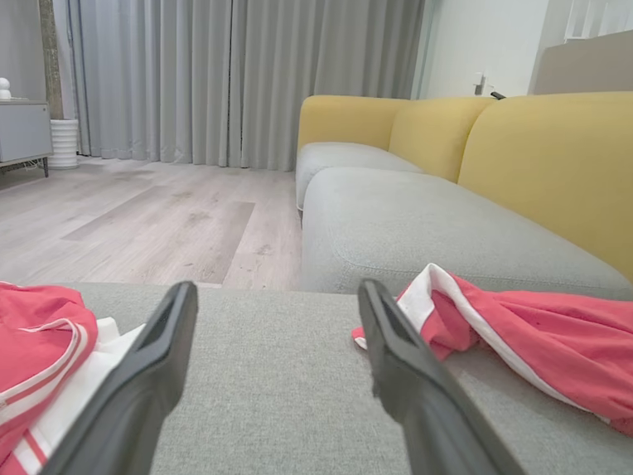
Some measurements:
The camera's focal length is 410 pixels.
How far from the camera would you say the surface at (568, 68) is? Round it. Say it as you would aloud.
one hundred sixty-one centimetres
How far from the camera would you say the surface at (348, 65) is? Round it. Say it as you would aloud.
three hundred fifty-three centimetres
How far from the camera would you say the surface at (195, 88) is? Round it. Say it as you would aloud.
three hundred forty-seven centimetres
